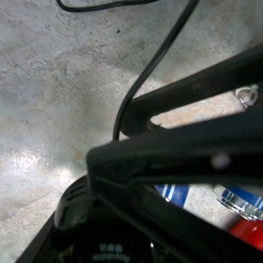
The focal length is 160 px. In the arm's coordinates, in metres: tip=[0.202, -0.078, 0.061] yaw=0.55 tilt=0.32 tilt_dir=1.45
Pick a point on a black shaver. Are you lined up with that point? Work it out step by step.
Black shaver: at (75, 208)
Spot straight below the gripper: (100, 171)
Offset right in the picture ≈ -0.021 m
Offset up in the picture ≈ 0.014 m (measured parallel to the ground, though from here the point appears below the landing spot)
Picture right, in the arm's axes = (cos(yaw), sin(yaw)) = (cos(0.55), sin(0.55)) = (0.853, 0.523)
Picture up, in the arm's axes = (-sin(yaw), cos(yaw)) = (-0.523, 0.853)
Move = offset right × picture right + offset up × picture up = -0.021 × (0.853, 0.523) + 0.014 × (-0.523, 0.853) = (-0.025, 0.001) m
Goal = tip + move = (0.202, -0.078) + (-0.025, 0.001) = (0.177, -0.077) m
Distance to move = √((-0.025)² + 0.001²) = 0.025 m
Lined up (within 0.02 m)? 0.025 ≥ 0.02, so no
